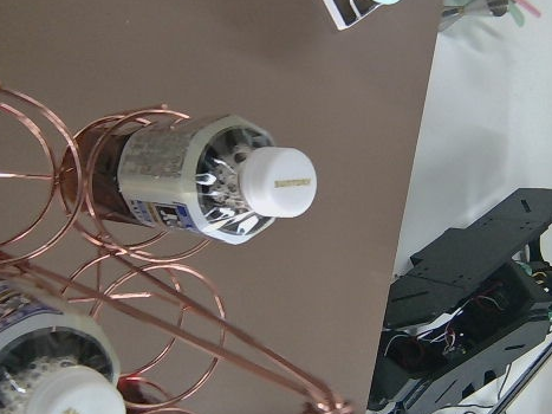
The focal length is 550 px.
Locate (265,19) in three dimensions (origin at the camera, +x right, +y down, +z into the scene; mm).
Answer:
(-12, -210, 624)

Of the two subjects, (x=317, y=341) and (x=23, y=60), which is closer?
(x=23, y=60)

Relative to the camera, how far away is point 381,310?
2.371 feet

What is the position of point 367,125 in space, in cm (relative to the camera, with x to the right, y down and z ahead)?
(11.6, -10.3, 69.8)

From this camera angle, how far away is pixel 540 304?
73.0 cm

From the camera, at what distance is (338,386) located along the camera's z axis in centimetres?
69.8

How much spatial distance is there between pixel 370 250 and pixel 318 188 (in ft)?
0.37

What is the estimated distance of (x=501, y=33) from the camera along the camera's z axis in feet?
3.13

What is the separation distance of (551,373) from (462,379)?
0.45 meters

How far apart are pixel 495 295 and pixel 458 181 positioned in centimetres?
21.2

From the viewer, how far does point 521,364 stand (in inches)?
40.24

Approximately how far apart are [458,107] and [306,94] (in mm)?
373

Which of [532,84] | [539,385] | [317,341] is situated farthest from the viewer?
[539,385]

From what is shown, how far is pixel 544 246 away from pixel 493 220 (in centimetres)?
24.2

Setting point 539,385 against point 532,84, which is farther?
point 539,385

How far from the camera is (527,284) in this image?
73.8cm

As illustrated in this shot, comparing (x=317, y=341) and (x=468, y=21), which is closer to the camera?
(x=317, y=341)

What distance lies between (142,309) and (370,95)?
38.0 centimetres

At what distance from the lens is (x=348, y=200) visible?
2.266ft

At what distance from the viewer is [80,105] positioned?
1.756 feet

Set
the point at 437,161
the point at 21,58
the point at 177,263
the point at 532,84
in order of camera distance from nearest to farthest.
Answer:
the point at 21,58
the point at 177,263
the point at 437,161
the point at 532,84

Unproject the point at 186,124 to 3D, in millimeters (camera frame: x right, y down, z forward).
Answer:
(-49, -45, 303)

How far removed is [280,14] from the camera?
2.076 ft
